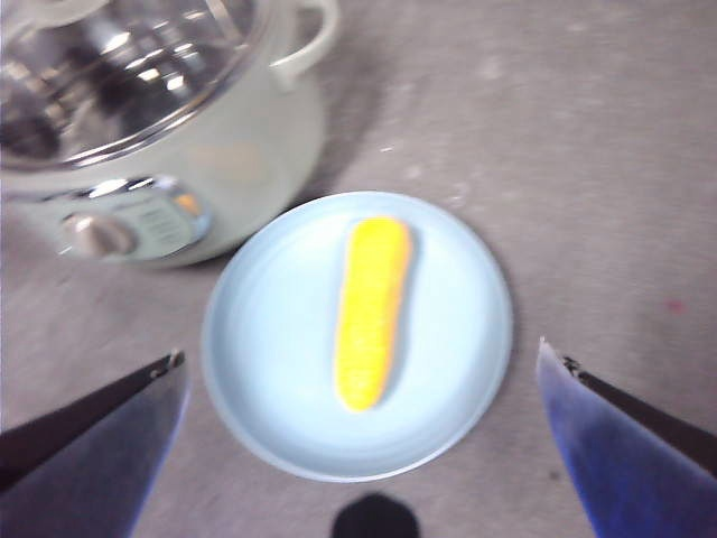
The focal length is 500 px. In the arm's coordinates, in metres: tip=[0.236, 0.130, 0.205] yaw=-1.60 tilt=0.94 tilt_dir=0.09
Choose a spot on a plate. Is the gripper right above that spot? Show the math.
Plate: pixel (459, 337)
Going straight down, the gripper lands at: (414, 487)
Error right in the image ≈ 0.033 m
Error up in the image ≈ 0.089 m
Image right, in the arm's axes = (cos(yaw), sin(yaw)) = (cos(-1.60), sin(-1.60)) = (-0.029, -1.000)
Image up, in the arm's axes = (-sin(yaw), cos(yaw)) = (1.000, -0.029)
Move = error right × image right + error up × image up = 0.033 × (-0.029, -1.000) + 0.089 × (1.000, -0.029) = (0.088, -0.036) m
New position = tip + move = (0.236, 0.130) + (0.088, -0.036) = (0.324, 0.094) m
Distance to move = √(0.088² + (-0.036)²) = 0.095 m
Lined up (within 0.02 m)? 0.095 ≥ 0.02, so no
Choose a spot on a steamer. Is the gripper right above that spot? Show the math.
Steamer: pixel (169, 135)
Going straight down, the gripper lands at: (414, 487)
Error right in the image ≈ -0.123 m
Error up in the image ≈ 0.166 m
Image right, in the arm's axes = (cos(yaw), sin(yaw)) = (cos(-1.60), sin(-1.60)) = (-0.029, -1.000)
Image up, in the arm's axes = (-sin(yaw), cos(yaw)) = (1.000, -0.029)
Move = error right × image right + error up × image up = -0.123 × (-0.029, -1.000) + 0.166 × (1.000, -0.029) = (0.170, 0.118) m
New position = tip + move = (0.236, 0.130) + (0.170, 0.118) = (0.406, 0.248) m
Distance to move = √(0.170² + 0.118²) = 0.207 m
Lined up (within 0.02 m)? 0.207 ≥ 0.02, so no
